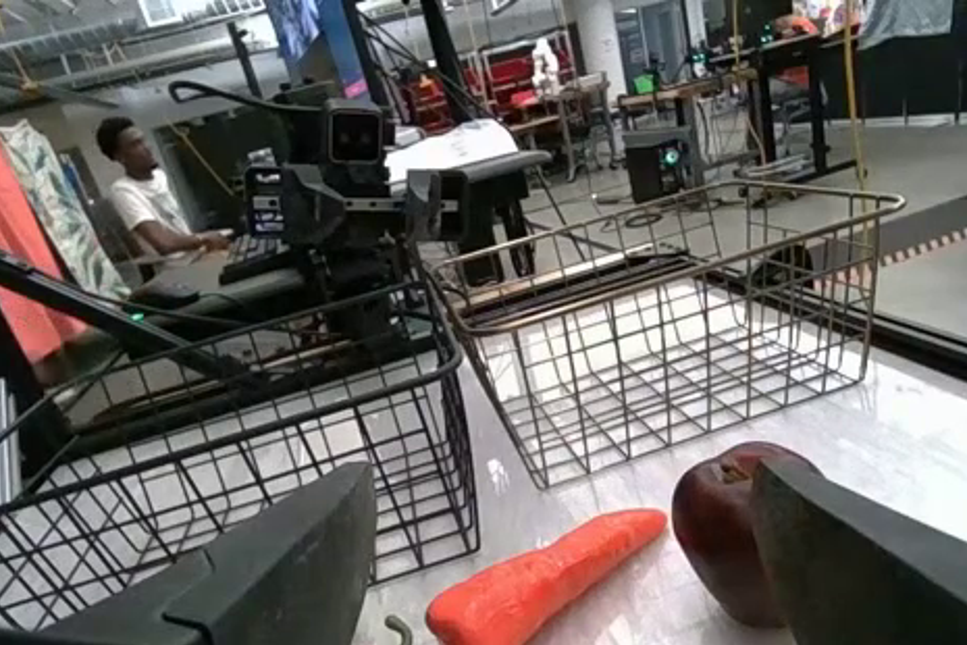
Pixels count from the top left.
Prompt: In the horizontal range covered by the fruit at [712, 496] and the orange carrot, is the orange carrot at the right or left end?
Response: Left

Prompt: In a Cartesian frame with y pointing up over the image, would subtracting the y of the orange carrot from the y of the fruit at [712, 496] give a negative or positive number?
Response: Positive

Prompt: Scanning the image left to right, which of the orange carrot or the fruit at [712, 496] would the arm reach last?
Response: The fruit

Prompt: Viewing this photo on a small screen that starts at the top and scrolls down, which of the orange carrot or the fruit at [712, 496] comes into view last?
Response: The orange carrot

